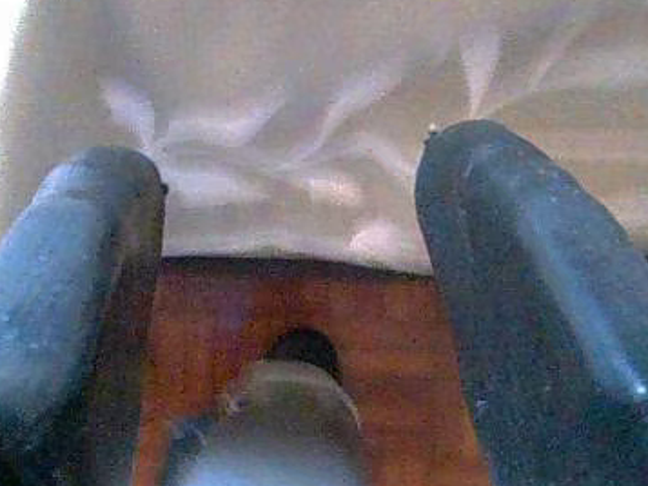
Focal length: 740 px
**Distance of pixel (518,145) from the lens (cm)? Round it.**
approximately 8 centimeters

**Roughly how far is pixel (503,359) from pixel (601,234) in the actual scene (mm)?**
approximately 15 millimeters

